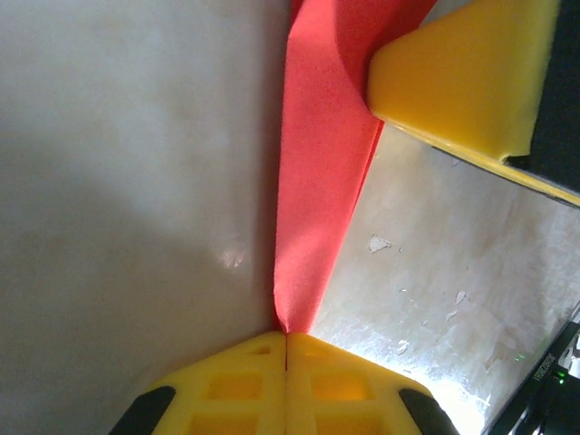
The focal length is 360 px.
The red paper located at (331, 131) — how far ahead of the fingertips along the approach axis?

1.8cm

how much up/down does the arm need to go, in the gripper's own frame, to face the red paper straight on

5.3cm up

